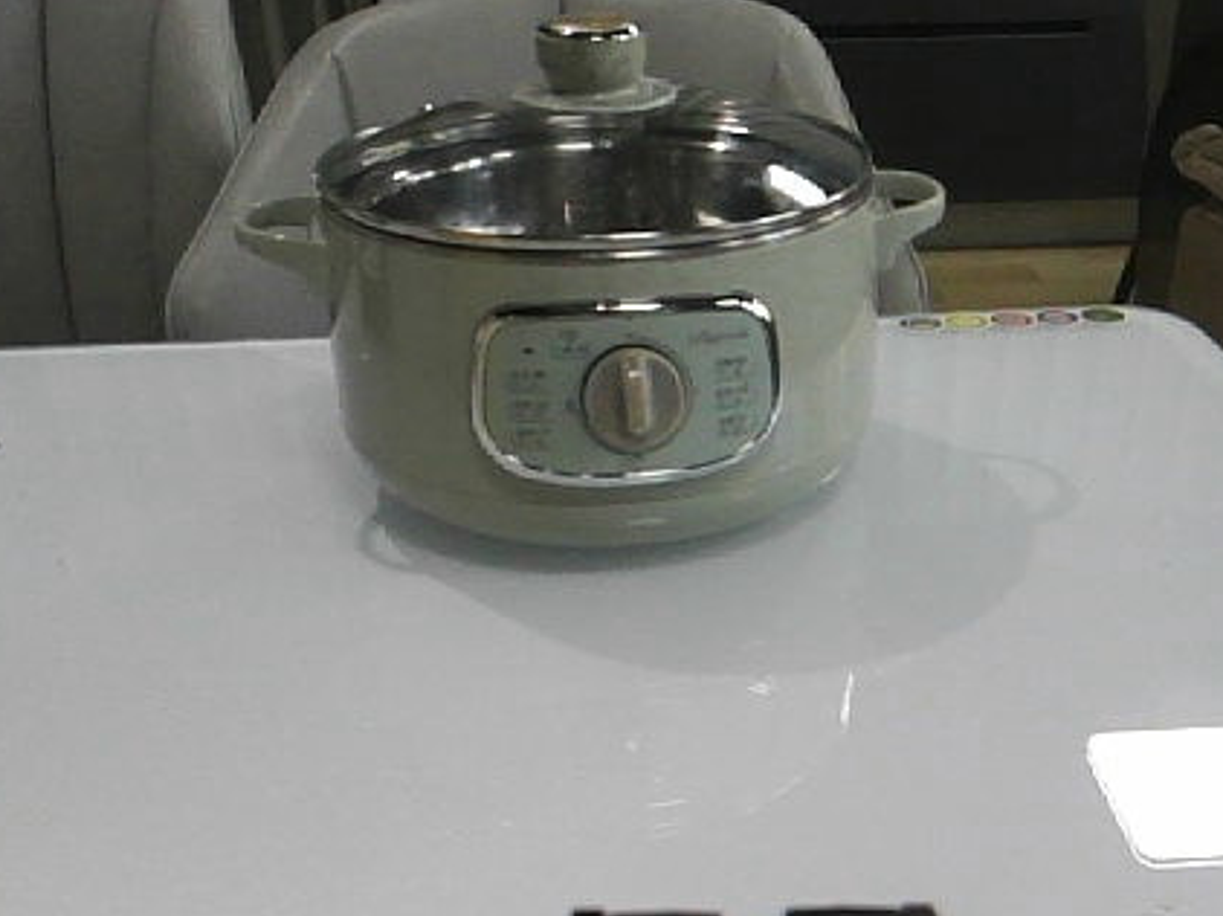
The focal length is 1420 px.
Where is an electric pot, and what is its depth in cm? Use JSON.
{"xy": [595, 285], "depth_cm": 52.9}
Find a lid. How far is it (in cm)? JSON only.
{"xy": [604, 157], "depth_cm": 60.3}
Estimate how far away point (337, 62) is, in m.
0.907
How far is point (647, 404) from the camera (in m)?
0.544
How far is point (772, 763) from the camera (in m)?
0.487
